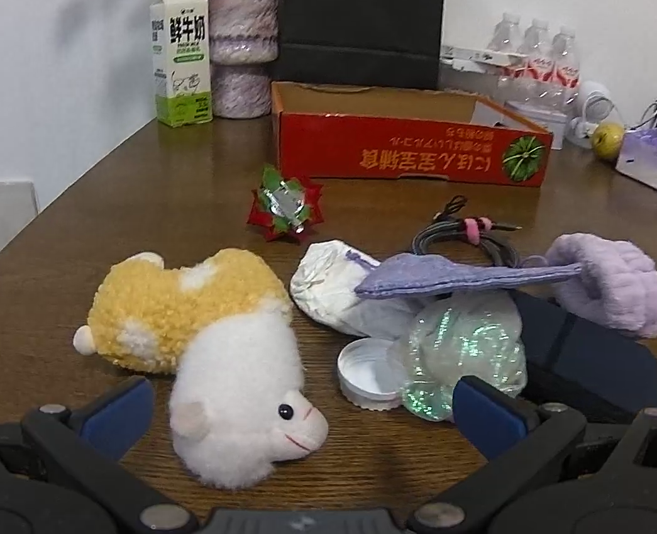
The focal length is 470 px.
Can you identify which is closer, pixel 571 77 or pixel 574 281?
pixel 574 281

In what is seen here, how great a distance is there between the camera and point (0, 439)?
7.6 centimetres

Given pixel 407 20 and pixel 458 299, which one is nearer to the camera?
pixel 458 299

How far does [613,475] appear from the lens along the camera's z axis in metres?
0.063

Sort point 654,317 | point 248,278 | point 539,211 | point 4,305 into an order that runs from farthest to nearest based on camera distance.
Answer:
point 539,211
point 4,305
point 654,317
point 248,278

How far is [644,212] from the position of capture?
52.1 centimetres

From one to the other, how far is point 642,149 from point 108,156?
0.804m

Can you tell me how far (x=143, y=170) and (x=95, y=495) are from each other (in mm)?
506

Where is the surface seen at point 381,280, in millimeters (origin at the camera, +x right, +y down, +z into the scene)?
(23, 6, 204)

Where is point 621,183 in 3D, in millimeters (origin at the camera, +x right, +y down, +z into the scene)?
(455, -126, 616)

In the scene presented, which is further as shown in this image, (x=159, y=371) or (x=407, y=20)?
(x=407, y=20)

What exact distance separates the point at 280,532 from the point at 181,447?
0.126 m

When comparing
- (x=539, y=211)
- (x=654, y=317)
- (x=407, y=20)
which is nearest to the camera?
(x=654, y=317)

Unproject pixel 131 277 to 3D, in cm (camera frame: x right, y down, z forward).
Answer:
(-9.8, 0.5, 21.9)

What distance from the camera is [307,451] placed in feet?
0.591

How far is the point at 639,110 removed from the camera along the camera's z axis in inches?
32.81

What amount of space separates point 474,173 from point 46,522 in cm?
53.7

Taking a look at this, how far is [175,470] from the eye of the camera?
18.4cm

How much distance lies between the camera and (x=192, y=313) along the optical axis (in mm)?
206

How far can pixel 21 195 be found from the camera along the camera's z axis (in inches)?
35.42

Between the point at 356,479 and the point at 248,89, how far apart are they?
66.7 centimetres

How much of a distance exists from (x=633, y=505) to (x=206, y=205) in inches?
16.45

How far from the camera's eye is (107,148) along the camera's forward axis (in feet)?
2.846
